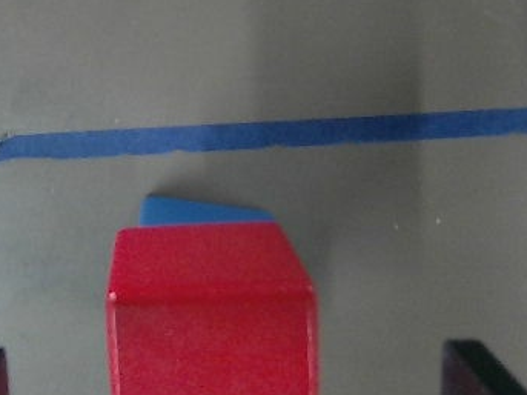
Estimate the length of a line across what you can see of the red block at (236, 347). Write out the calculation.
True span ≈ 4.9 cm
Endpoints: (109, 350), (315, 346)
Span in the image = √((315 − 109)² + (350 − 346)²) = 206 px
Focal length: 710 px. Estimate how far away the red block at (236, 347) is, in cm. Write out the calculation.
Distance from the camera = focal length × true span ÷ span in the image = 710 × 4.9 ÷ 206 = 16.9 cm
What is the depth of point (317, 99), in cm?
25.6
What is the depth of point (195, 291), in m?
0.169
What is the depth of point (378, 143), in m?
0.258
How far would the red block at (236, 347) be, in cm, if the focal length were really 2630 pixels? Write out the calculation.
Distance from the camera = focal length × true span ÷ span in the image = 2630 × 4.9 ÷ 206 = 62.6 cm
